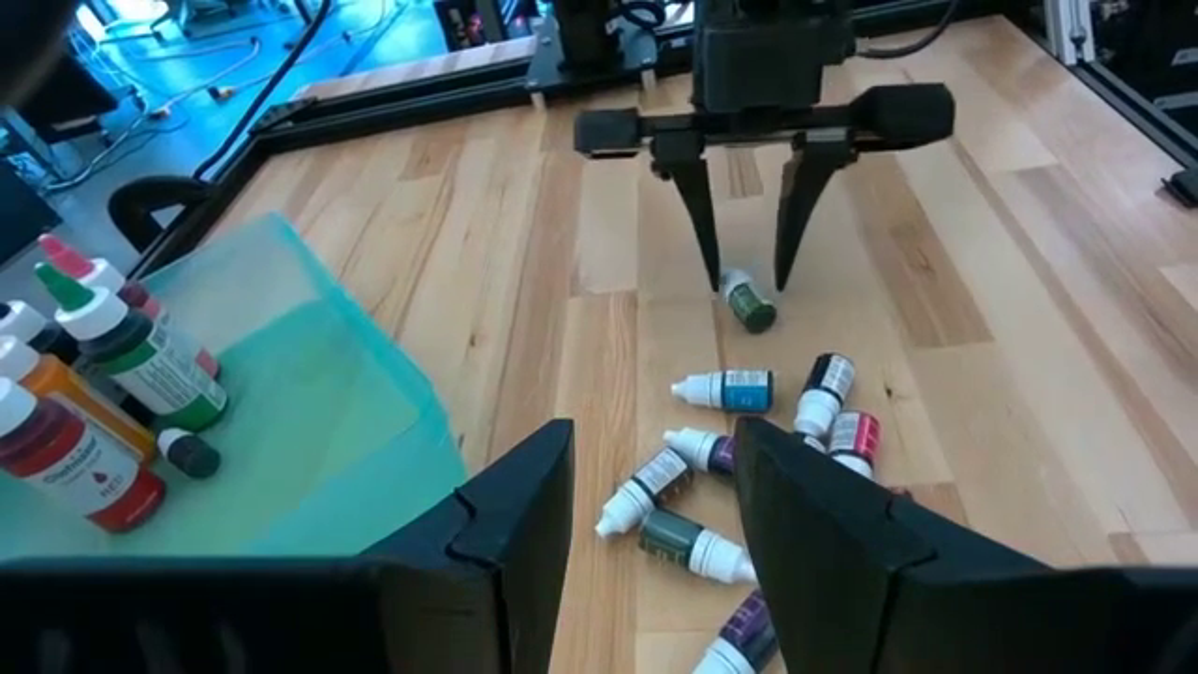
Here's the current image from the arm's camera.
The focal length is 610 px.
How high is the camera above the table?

The camera is at 0.246 m.

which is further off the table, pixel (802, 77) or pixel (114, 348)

It's pixel (802, 77).

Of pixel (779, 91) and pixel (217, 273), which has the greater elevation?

It's pixel (779, 91).

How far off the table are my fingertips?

The drop is 0.154 m.

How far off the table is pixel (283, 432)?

It's 0.000 m up.

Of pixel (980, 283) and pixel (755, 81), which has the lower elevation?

Pixel (980, 283) is lower.

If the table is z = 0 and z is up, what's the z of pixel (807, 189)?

It's 0.059 m up.

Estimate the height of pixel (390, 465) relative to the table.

Its height is 0.052 m.

